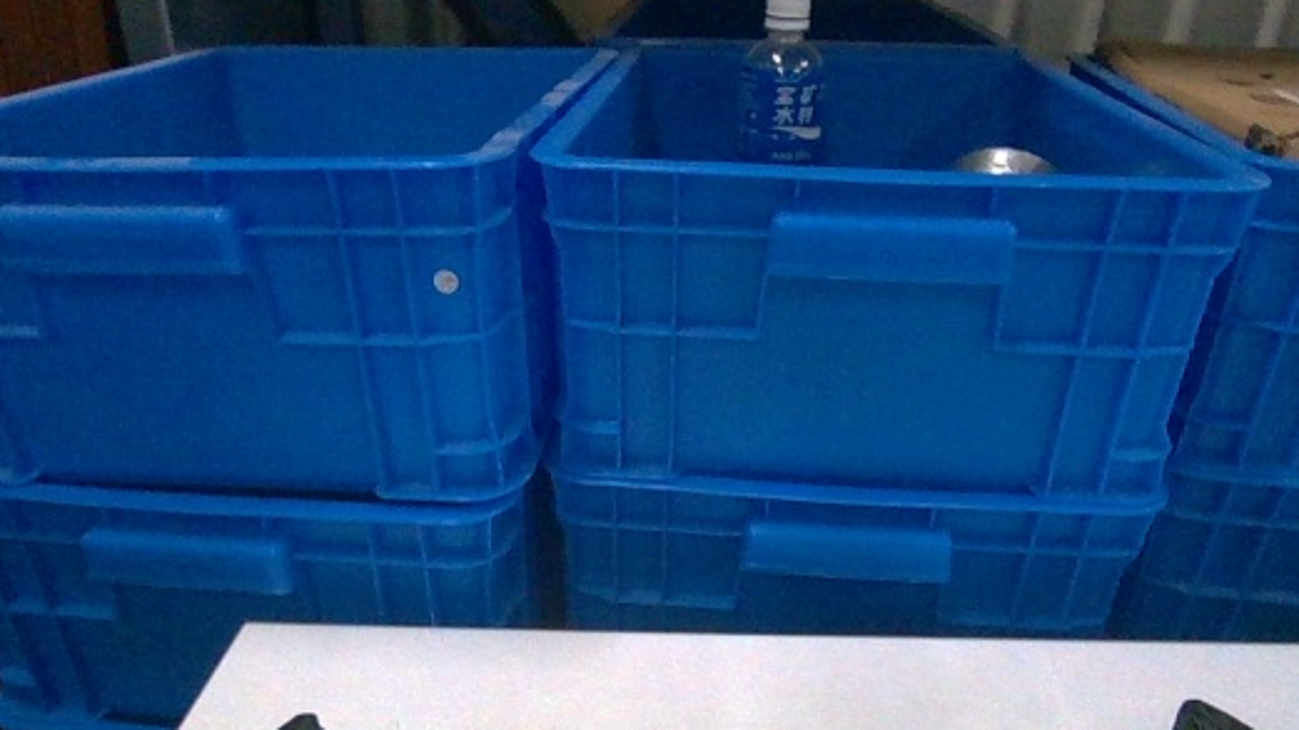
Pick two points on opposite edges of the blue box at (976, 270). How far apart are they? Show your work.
Real span ≈ 28.9 cm
Endpoints: (560, 254), (1211, 279)
Apparent span = √((1211 - 560)² + (279 - 254)²) = 651 px
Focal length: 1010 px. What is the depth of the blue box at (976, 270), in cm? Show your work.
Depth = focal length · real span / apparent span = 1010 · 28.9 / 651 = 44.8 cm
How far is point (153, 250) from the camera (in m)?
0.414
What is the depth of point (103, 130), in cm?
61.6
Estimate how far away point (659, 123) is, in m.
0.793
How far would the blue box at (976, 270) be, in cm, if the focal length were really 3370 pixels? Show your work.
Depth = focal length · real span / apparent span = 3370 · 28.9 / 651 = 149.6 cm
